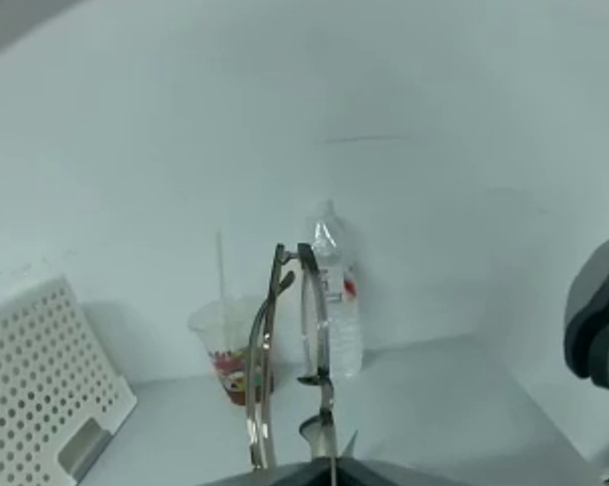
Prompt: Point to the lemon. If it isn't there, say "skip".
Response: skip

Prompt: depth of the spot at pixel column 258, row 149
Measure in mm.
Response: 375

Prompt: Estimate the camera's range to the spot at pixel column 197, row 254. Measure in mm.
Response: 402

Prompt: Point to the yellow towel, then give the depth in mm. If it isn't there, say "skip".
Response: skip

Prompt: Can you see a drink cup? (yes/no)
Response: Yes

